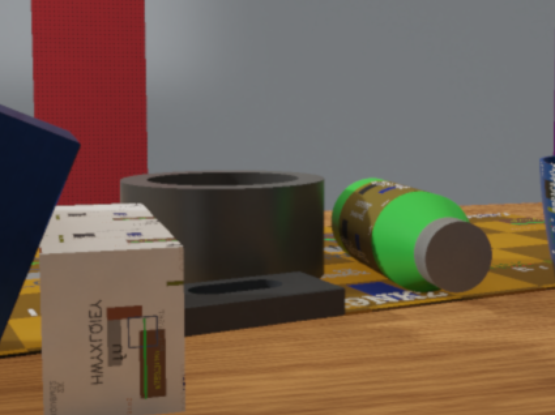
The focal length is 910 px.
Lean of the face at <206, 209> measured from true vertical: 0 deg
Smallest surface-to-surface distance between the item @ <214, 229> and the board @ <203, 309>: 0.017 metres
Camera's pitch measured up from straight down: 83 deg
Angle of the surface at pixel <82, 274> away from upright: 0 deg
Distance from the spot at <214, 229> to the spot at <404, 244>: 0.085 metres
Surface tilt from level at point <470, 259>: 90 deg
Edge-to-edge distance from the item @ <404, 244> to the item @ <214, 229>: 0.008 metres
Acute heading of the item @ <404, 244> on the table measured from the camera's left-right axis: 78 deg
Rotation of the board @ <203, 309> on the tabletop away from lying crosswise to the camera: 26 deg
